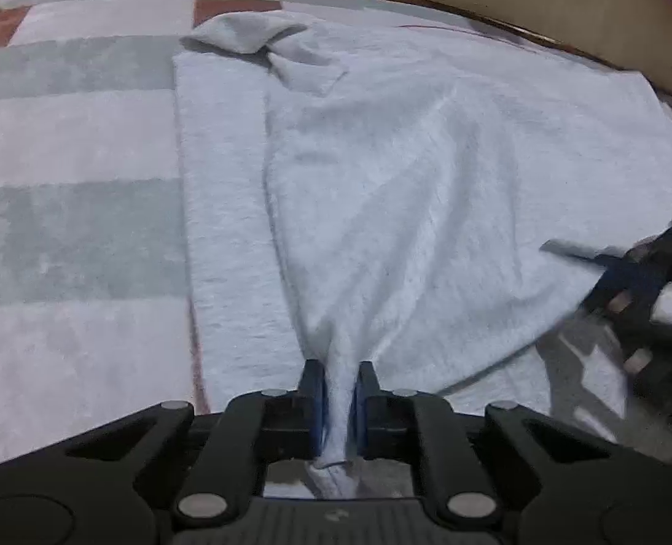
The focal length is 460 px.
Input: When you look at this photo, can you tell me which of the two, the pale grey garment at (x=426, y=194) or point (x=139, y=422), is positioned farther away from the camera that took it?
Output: the pale grey garment at (x=426, y=194)
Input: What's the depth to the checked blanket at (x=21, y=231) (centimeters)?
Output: approx. 17.0 cm
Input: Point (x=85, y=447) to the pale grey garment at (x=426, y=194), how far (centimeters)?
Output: approx. 16.9 cm
